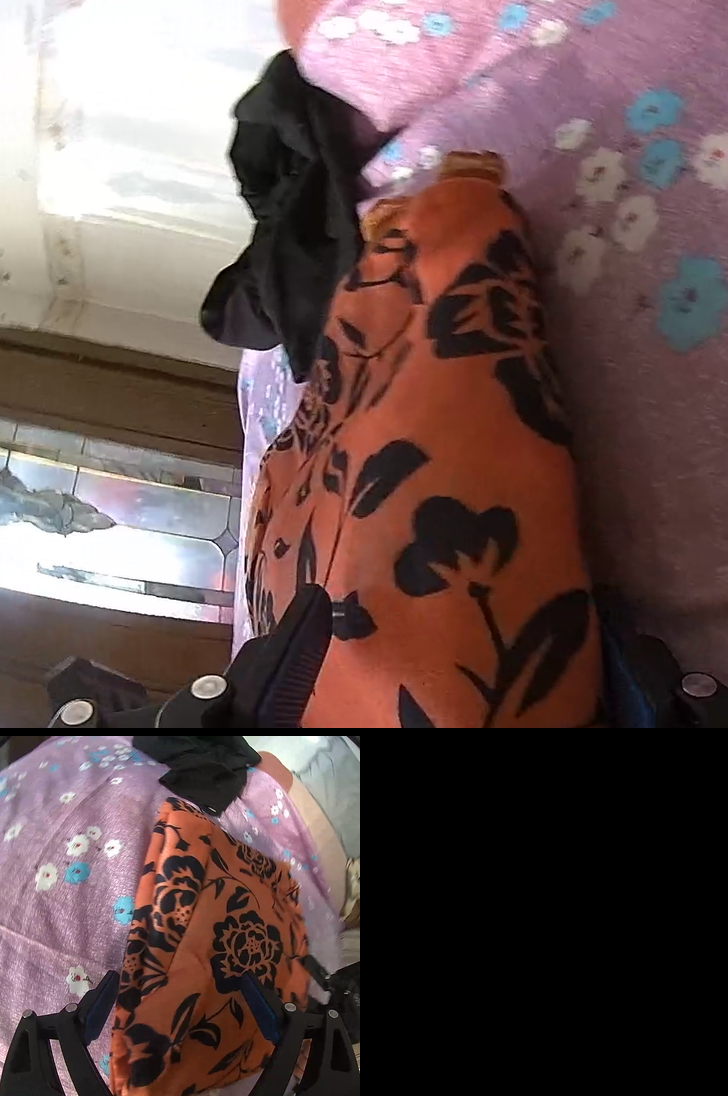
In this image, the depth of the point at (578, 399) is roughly 12.6 centimetres.
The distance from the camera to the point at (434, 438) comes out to 10.5 centimetres.
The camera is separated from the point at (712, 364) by 8.8 centimetres.
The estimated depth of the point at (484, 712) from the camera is 6.8 centimetres.
